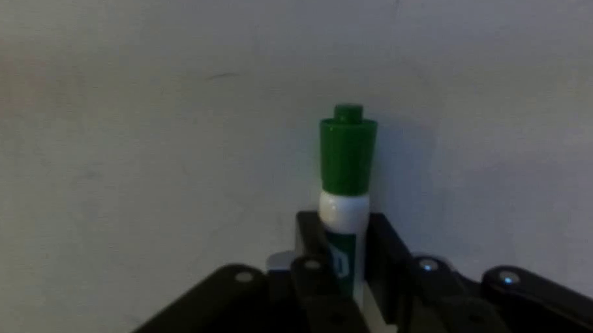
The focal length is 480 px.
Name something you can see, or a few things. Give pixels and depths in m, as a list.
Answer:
- green cap (346, 158): 0.151 m

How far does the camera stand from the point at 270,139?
0.544 feet

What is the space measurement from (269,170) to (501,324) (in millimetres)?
91

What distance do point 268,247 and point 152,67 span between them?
76 mm

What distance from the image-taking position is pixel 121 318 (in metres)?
0.180

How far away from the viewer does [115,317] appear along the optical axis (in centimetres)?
18.0

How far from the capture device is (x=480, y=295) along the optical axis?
12.4 cm

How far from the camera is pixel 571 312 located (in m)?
0.111

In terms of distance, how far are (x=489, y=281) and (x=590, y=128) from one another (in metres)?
0.080

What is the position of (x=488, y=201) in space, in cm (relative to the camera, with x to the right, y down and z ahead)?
(6.7, 1.3, 17.5)

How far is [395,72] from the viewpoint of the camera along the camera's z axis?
0.163m

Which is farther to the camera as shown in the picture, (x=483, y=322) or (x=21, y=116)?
(x=21, y=116)

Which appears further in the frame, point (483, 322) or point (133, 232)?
point (133, 232)

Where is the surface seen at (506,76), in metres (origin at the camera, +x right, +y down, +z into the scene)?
(0.069, -0.030, 0.165)

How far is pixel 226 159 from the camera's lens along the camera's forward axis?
16.7cm

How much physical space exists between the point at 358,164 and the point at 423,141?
0.099ft

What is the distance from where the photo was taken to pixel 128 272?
0.576ft

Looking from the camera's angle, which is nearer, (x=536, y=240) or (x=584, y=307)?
(x=584, y=307)
